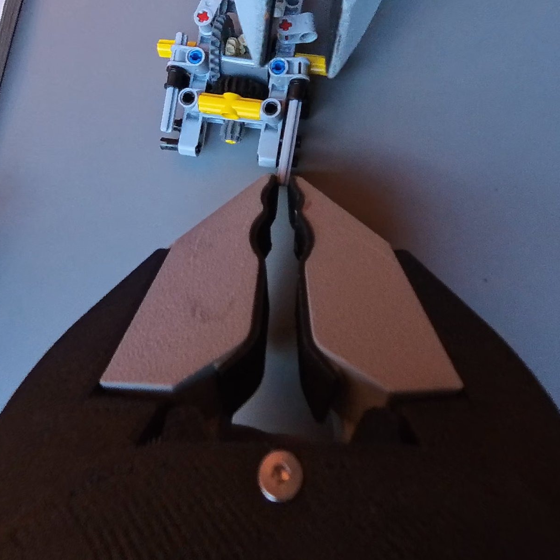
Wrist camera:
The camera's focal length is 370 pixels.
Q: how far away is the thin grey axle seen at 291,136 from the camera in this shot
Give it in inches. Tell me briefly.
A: Maybe 5.2in.
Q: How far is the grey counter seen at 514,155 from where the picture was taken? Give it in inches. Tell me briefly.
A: Close to 5.7in.
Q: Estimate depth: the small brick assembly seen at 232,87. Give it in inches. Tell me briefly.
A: Looks like 5.4in.
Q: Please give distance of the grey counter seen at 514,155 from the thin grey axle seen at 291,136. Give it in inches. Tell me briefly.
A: Roughly 3.6in.
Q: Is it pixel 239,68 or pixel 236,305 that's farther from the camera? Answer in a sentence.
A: Pixel 239,68 is farther.
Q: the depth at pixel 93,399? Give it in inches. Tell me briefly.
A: Around 2.7in.
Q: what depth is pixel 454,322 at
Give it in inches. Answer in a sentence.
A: The camera is 3.1in from pixel 454,322.
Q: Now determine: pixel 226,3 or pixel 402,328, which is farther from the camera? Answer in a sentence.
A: Pixel 226,3 sits farther back.
